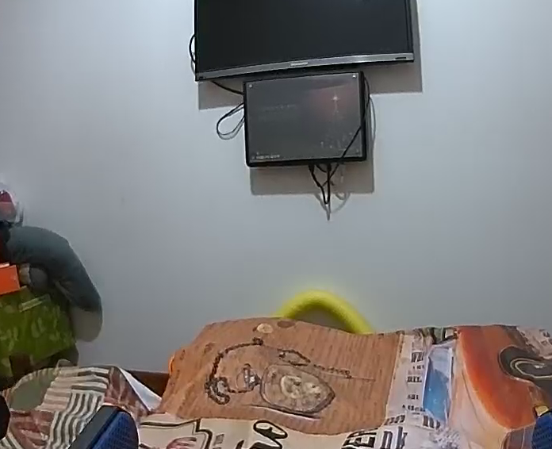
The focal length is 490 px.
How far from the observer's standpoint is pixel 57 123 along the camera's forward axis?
1868 mm

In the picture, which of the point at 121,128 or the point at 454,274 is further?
the point at 121,128

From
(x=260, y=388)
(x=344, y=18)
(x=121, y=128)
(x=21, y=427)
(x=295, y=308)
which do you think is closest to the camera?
(x=260, y=388)

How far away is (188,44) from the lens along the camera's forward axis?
66.52 inches

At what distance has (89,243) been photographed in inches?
73.85

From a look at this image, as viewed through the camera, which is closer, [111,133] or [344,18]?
[344,18]

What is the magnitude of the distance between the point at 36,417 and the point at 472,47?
5.495 feet

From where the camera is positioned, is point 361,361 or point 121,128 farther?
point 121,128

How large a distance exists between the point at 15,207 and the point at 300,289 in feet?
3.860

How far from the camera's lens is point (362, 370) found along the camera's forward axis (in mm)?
885

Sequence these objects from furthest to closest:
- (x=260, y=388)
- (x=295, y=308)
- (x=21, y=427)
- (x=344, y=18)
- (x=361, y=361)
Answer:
1. (x=295, y=308)
2. (x=344, y=18)
3. (x=21, y=427)
4. (x=361, y=361)
5. (x=260, y=388)

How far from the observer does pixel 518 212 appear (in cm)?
145.6

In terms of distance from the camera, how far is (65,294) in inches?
70.95

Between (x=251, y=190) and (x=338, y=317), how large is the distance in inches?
20.60

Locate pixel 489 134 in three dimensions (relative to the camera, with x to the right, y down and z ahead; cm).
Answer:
(67.6, -30.3, 145.5)

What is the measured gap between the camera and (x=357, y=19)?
4.783 feet

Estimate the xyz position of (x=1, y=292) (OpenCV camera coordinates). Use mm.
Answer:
(-973, 209, 1521)

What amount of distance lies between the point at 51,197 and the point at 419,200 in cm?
144.9

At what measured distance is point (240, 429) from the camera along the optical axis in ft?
2.169

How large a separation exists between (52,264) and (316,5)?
4.235 ft

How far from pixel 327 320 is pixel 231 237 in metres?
0.439

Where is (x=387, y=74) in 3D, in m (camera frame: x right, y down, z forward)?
(0.351, -0.494, 1.522)

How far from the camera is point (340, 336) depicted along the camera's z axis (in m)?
0.977
